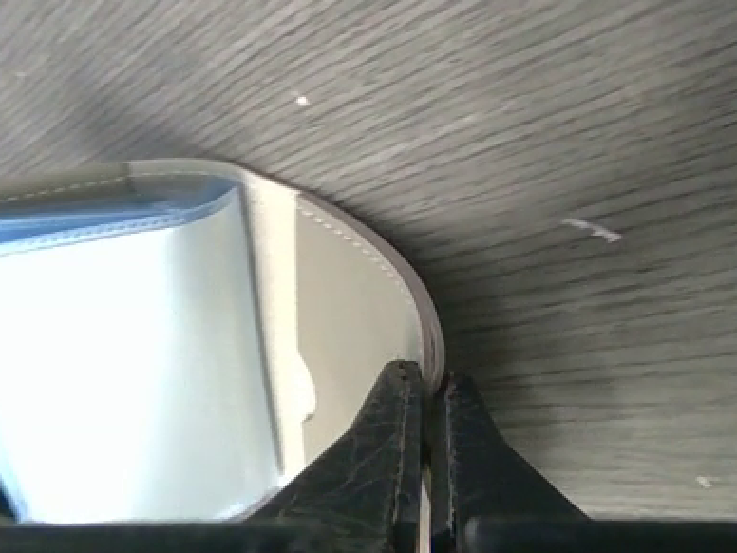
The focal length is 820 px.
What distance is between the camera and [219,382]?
7.45 inches

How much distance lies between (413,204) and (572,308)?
35 mm

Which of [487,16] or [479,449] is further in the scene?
[487,16]

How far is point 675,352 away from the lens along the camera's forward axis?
132 mm

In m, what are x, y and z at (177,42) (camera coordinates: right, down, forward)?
(-0.039, -0.048, 0.174)

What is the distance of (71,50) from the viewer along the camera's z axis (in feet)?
0.656

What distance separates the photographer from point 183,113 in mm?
184

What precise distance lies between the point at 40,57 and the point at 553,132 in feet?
0.459

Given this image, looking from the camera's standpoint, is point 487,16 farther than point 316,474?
Yes

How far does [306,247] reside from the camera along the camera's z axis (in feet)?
0.575

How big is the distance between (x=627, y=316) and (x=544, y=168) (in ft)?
0.094

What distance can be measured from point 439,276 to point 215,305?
5.2cm

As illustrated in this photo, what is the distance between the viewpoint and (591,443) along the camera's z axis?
154mm

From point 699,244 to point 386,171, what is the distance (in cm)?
5.9

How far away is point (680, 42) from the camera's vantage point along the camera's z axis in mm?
107

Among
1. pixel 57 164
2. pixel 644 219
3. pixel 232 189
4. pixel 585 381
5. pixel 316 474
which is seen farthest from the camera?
pixel 57 164

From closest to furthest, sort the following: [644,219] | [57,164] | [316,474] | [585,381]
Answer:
[316,474], [644,219], [585,381], [57,164]

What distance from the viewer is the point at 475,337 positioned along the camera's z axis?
16.0 centimetres

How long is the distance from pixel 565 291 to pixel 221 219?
7.5cm

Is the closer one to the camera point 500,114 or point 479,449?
point 479,449

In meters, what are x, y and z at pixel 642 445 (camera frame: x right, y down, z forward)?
(0.051, 0.031, 0.146)

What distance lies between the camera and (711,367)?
12.9 centimetres

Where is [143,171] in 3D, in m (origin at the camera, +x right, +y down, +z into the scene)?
(-0.049, -0.023, 0.186)
